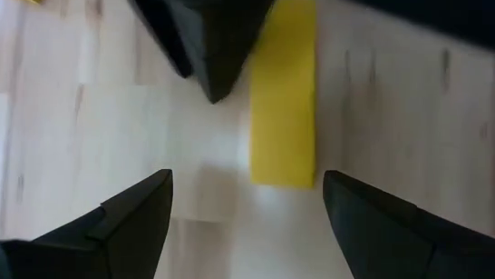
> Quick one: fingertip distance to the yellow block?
0.041 m away.
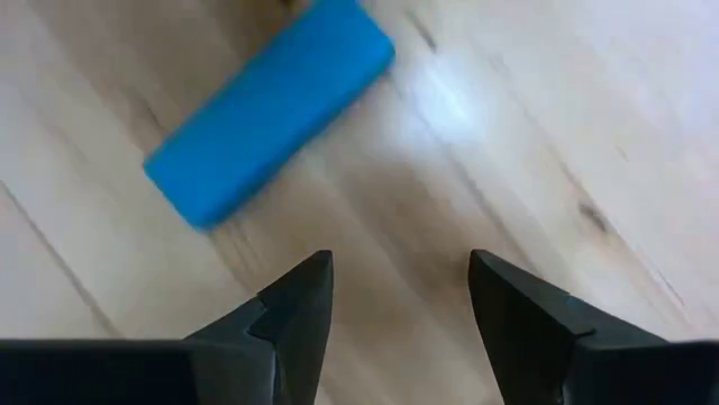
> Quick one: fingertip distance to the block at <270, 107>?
0.060 m away.
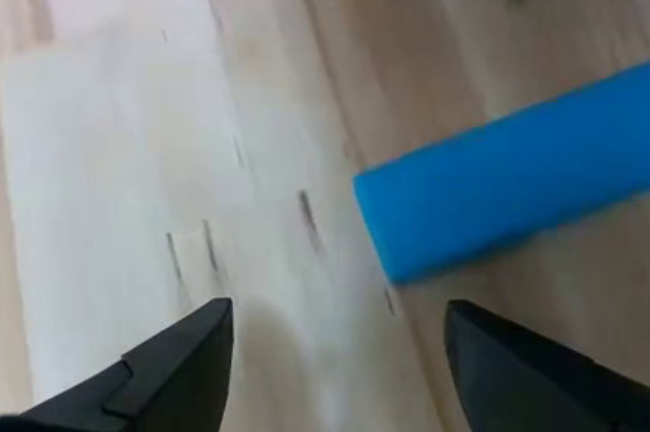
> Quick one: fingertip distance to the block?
0.057 m away.
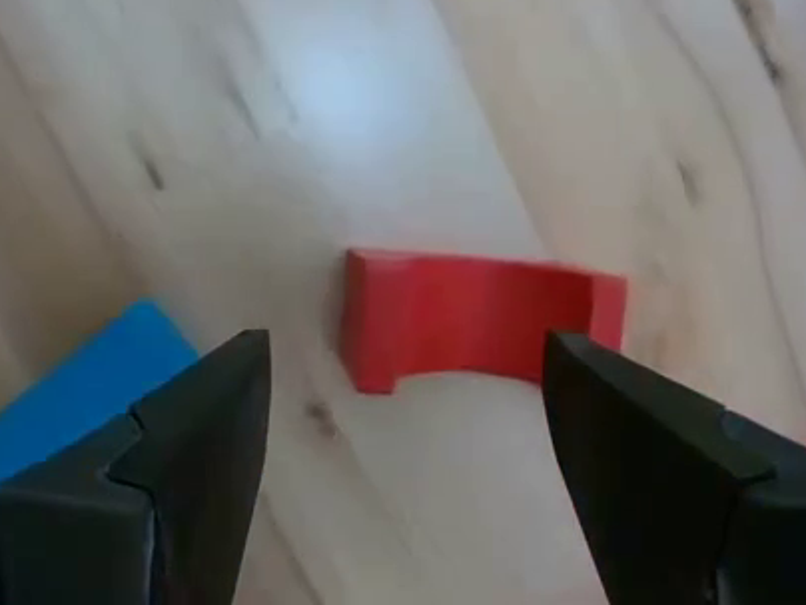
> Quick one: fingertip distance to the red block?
0.055 m away.
